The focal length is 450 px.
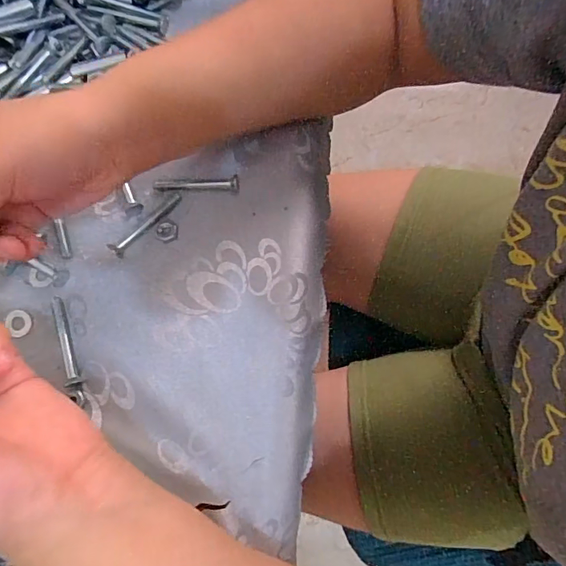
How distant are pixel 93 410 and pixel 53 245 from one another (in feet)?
0.348

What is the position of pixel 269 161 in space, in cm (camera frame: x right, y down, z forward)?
(-0.9, -8.1, 30.1)

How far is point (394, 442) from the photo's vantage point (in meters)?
0.469

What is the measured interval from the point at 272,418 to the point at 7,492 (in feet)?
0.470

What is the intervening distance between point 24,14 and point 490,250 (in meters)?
0.457

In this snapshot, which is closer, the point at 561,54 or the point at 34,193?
the point at 34,193

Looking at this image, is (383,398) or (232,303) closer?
(232,303)

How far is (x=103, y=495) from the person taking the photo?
0.178m

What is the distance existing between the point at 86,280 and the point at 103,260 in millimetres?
16

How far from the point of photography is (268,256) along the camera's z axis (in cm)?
28.6

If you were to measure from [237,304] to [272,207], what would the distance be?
0.223ft

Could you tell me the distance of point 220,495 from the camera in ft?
0.835

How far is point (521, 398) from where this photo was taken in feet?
0.974

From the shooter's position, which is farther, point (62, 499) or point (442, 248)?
point (442, 248)

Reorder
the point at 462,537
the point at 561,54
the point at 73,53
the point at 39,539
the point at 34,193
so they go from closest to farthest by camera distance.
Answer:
the point at 39,539 → the point at 34,193 → the point at 561,54 → the point at 73,53 → the point at 462,537

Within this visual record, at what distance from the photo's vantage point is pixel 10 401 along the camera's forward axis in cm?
19.3

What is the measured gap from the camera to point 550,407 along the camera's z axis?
0.270 m

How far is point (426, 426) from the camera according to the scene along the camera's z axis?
464 mm

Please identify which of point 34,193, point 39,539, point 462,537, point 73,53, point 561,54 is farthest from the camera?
point 462,537

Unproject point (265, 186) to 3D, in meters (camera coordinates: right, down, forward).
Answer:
(-0.011, -0.064, 0.297)

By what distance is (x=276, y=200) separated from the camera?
0.296m

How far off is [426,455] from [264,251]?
30.2cm

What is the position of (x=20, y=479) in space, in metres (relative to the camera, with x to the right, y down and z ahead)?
(-0.093, 0.070, 0.160)
